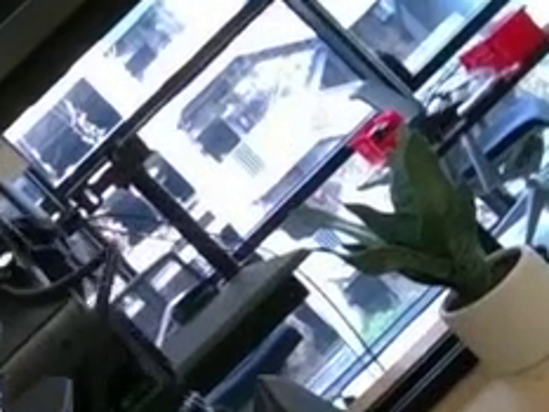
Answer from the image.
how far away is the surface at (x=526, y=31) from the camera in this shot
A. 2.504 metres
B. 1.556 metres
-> A.
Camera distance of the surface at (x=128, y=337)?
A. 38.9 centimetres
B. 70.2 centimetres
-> A.
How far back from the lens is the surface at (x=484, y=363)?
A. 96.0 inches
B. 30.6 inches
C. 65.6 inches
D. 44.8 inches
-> B.
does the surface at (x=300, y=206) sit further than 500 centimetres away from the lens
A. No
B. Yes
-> A.
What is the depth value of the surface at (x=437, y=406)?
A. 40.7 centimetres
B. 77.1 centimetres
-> B.
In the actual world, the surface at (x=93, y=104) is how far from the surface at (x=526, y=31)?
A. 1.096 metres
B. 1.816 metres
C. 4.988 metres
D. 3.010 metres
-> B.
